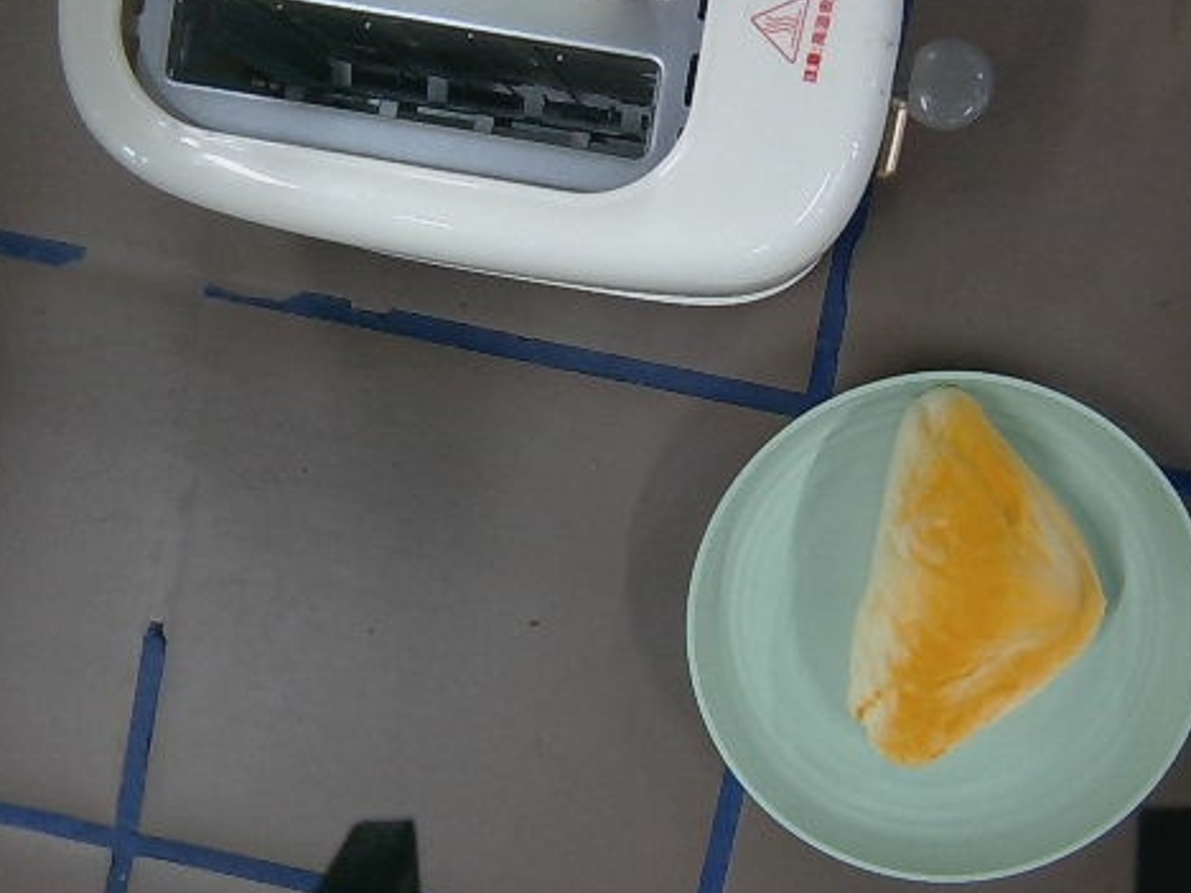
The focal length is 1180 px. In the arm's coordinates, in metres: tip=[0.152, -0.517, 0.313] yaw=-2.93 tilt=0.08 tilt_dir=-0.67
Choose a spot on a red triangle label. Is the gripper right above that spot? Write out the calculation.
Red triangle label: at (782, 24)
Going straight down, the gripper lands at: (756, 536)
Error right in the picture ≈ 0.007 m
Error up in the picture ≈ 0.153 m
Picture right, in the arm's axes = (cos(yaw), sin(yaw)) = (cos(-2.93), sin(-2.93)) = (-0.978, -0.210)
Picture up, in the arm's axes = (-sin(yaw), cos(yaw)) = (0.210, -0.978)
Move = error right · picture right + error up · picture up = 0.007 · (-0.978, -0.210) + 0.153 · (0.210, -0.978) = (0.025, -0.151) m
New position = tip + move = (0.152, -0.517) + (0.025, -0.151) = (0.177, -0.668) m
Distance to move = √(0.025² + (-0.151)²) = 0.153 m
Lined up (within 0.02 m)? 0.153 ≥ 0.02, so no
